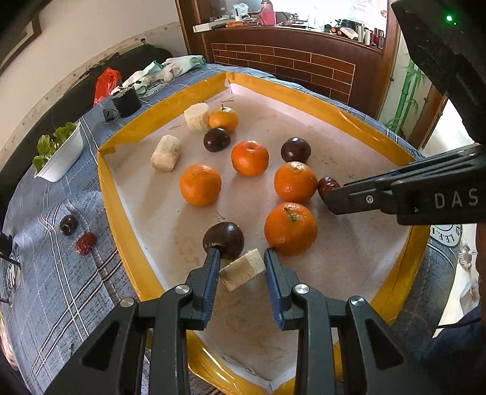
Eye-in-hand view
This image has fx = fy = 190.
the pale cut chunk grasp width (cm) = 1.6
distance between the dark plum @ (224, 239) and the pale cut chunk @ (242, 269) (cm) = 2.8
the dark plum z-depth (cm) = 12.6
